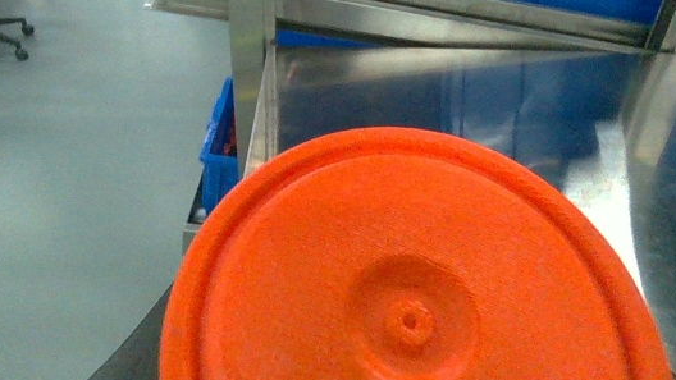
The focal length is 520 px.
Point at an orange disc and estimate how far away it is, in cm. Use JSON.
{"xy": [405, 292], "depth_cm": 7.0}
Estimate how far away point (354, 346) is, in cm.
6.8
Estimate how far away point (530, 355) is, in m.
0.065
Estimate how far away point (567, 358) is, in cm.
6.4
